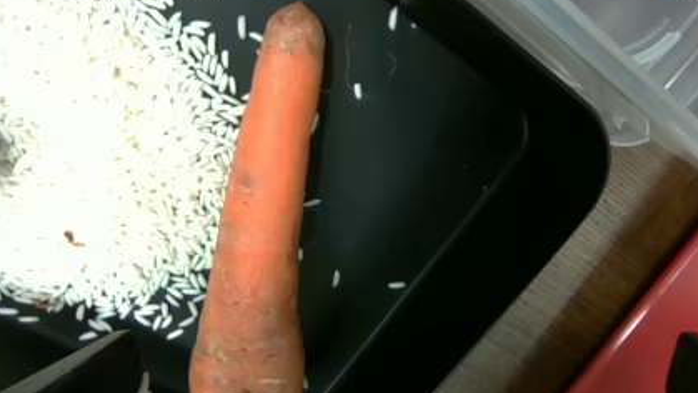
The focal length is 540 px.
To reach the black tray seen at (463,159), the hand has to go right.
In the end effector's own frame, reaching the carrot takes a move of 5 centimeters left, 6 centimeters down and 5 centimeters forward.
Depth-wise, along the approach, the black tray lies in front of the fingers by 11 centimeters.
